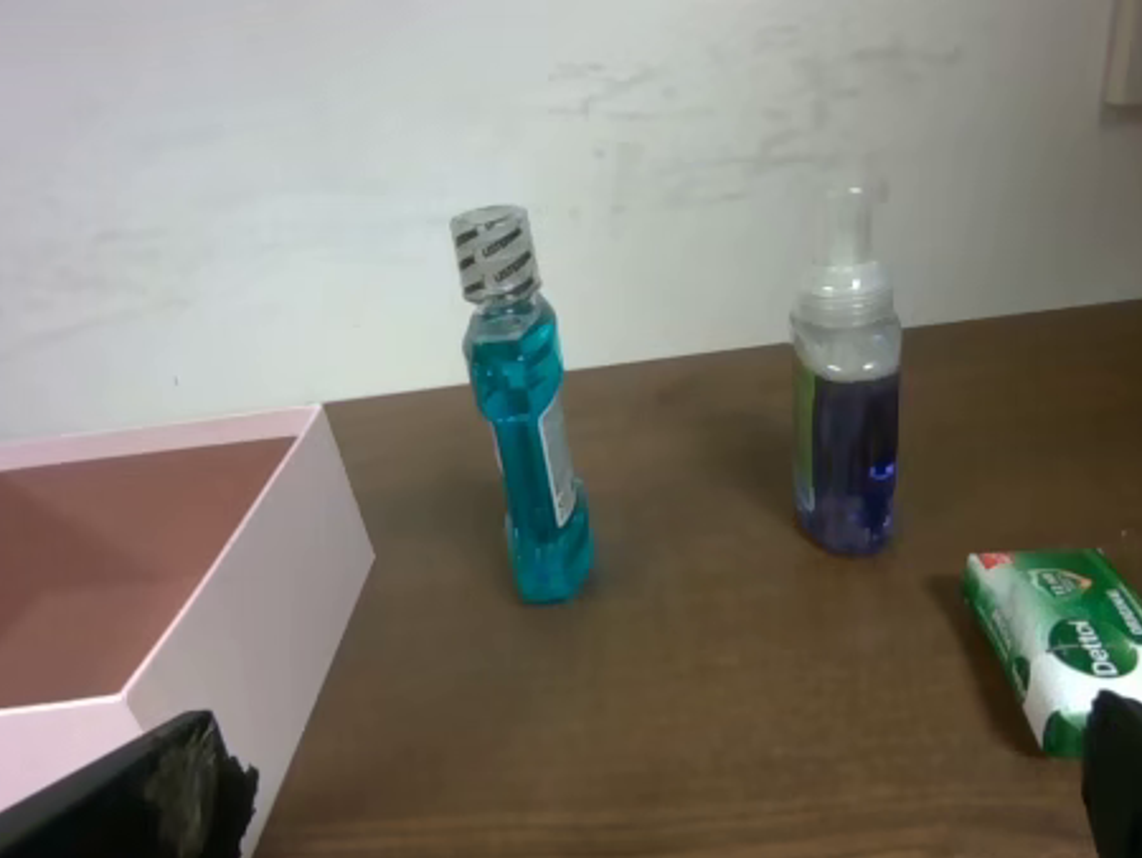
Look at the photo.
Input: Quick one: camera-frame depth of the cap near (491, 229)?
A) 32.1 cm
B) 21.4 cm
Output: A
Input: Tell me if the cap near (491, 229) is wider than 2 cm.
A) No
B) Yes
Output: B
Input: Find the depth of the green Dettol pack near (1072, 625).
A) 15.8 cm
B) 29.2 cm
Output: B
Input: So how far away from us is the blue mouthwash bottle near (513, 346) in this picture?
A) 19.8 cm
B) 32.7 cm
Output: B
